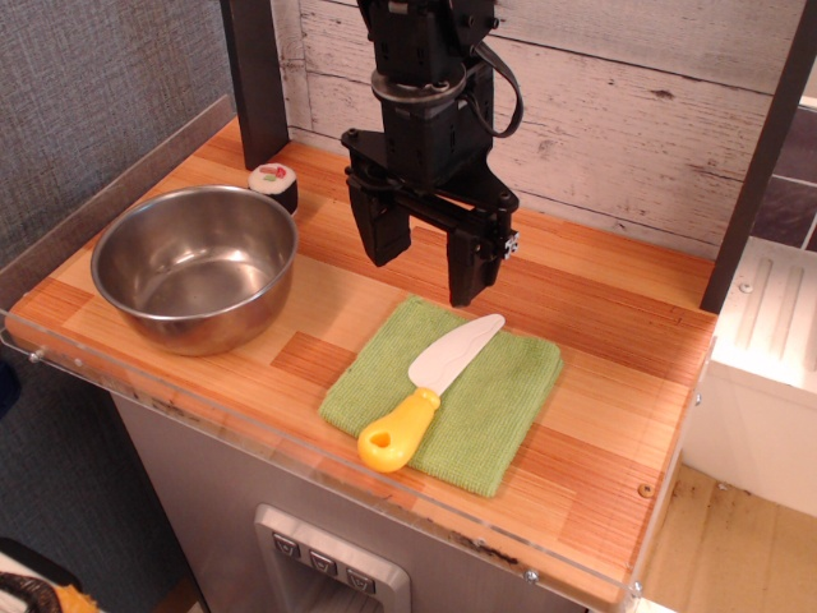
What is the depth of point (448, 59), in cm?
31.5
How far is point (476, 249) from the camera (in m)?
0.343
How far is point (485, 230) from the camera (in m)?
0.342
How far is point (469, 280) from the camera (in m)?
0.357
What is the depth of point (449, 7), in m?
0.290
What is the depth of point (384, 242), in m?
0.402
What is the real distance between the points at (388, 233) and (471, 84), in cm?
9.6
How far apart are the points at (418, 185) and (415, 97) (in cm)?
4.6
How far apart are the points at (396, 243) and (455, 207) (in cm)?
5.9
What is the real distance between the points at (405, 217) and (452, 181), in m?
0.068
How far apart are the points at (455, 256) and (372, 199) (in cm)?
5.6
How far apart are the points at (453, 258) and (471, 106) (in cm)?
6.8
